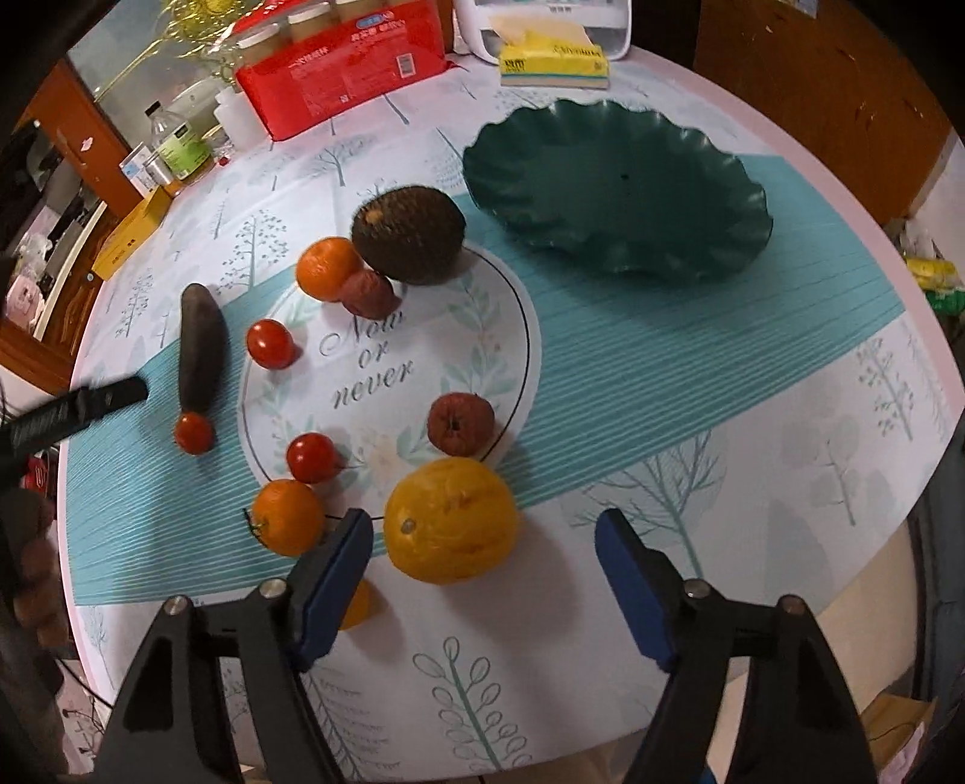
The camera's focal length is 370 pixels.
**To grasp the yellow fruit at column 450, row 515, what opening width is needed, in cm? Answer in JSON.**
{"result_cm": 5.3}

**Which one's nearer, the green dish or the yellow fruit at column 450, row 515? Answer in JSON.**
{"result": "yellow fruit"}

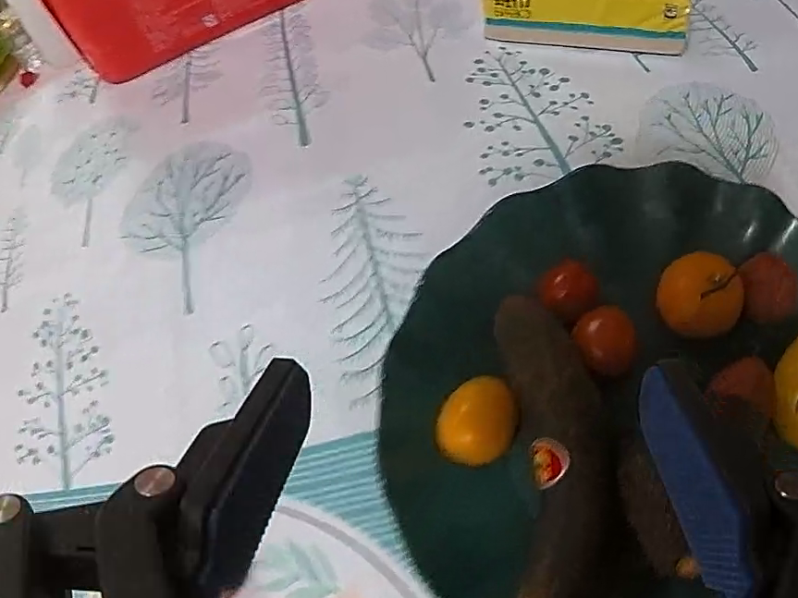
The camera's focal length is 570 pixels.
**To grasp the small red tomato at column 602, row 333, what opening width is needed, in cm? Answer in JSON.**
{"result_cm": 2.5}

**Which one's nearer, the small red tomato at column 602, row 333 or the dark green wavy plate? Answer in JSON.**
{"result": "small red tomato"}

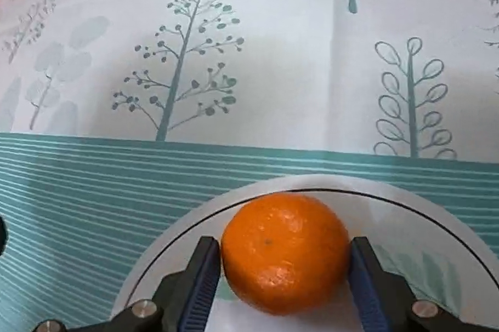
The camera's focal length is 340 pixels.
**To grasp the orange at column 286, row 244, what opening width is needed, in cm? Answer in JSON.**
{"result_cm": 4.4}

